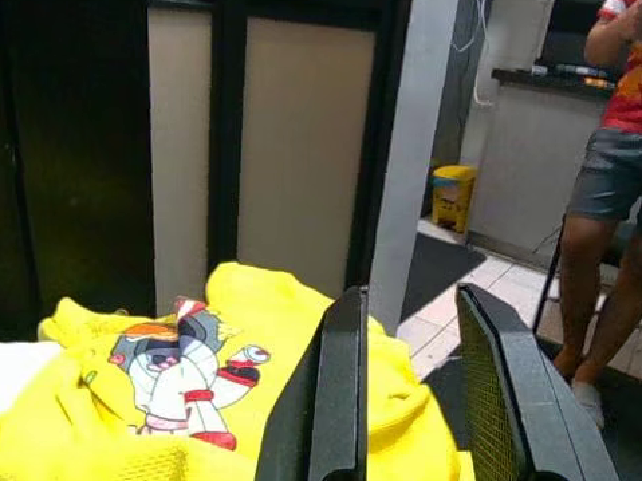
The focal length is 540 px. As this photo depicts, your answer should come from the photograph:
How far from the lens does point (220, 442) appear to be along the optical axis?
188 millimetres

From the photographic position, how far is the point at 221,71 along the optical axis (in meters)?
0.852

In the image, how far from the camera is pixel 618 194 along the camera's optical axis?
1302mm

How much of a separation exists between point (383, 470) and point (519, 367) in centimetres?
14.4

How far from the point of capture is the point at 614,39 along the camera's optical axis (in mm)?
1246

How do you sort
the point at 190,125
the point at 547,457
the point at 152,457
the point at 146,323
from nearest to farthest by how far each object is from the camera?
1. the point at 547,457
2. the point at 152,457
3. the point at 146,323
4. the point at 190,125

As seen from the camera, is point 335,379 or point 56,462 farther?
point 56,462

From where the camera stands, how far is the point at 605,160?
4.304ft

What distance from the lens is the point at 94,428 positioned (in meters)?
0.190

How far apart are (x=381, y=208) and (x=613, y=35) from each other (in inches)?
28.33

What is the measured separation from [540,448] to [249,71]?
878 millimetres

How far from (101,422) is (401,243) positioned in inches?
44.69

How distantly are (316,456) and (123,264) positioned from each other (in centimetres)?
36.9

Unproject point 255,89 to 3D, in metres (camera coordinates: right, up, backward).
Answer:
(-0.107, 0.250, -0.896)

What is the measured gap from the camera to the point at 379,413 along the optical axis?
225 mm

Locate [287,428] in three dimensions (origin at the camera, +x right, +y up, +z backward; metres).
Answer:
(-0.004, -0.025, -0.075)

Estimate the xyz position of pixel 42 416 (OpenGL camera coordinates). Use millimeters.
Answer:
(-97, -61, -198)

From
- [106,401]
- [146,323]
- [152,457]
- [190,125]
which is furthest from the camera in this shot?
[190,125]

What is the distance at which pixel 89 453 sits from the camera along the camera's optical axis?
0.158 meters

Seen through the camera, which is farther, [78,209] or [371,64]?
[371,64]

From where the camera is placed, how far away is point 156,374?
22.2 cm

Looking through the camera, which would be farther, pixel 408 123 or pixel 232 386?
pixel 408 123

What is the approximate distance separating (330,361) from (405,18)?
1037mm
